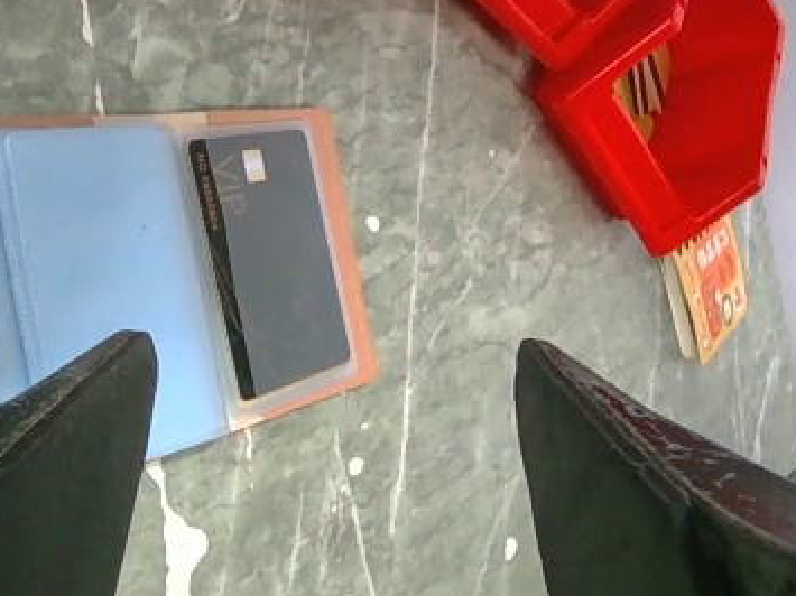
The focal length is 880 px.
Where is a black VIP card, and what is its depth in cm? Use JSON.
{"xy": [256, 182], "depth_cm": 29.7}
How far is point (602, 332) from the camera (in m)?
0.48
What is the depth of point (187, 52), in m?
0.30
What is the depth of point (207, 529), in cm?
27.5
